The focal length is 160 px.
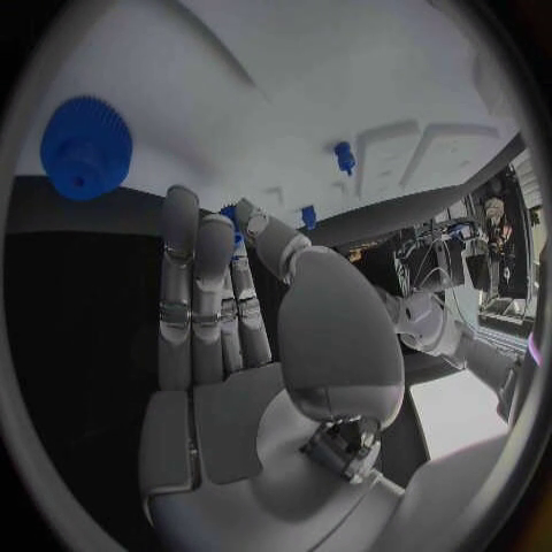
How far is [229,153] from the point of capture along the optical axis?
95 millimetres

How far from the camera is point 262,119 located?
0.074m

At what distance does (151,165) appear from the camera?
0.079 metres

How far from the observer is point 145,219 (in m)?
0.151

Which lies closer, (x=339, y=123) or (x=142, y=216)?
(x=339, y=123)

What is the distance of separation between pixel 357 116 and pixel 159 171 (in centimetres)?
14.3

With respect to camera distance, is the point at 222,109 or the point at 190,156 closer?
the point at 222,109

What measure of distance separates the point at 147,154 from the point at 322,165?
13.9 centimetres

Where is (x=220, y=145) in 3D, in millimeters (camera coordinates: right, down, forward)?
(-34, -69, 86)

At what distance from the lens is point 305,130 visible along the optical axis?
3.37 inches

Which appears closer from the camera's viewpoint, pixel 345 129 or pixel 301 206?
pixel 345 129

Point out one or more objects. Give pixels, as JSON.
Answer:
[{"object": "blue gear", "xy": [86, 147]}, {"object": "board", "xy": [288, 68]}]

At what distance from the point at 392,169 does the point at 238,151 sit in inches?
6.08

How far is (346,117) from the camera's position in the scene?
0.244ft

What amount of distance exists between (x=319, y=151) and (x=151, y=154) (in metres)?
0.123

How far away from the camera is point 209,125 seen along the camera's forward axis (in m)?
0.070

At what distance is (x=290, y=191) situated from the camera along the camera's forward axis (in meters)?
0.161

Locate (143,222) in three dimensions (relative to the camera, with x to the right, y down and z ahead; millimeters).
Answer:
(-166, -55, 155)
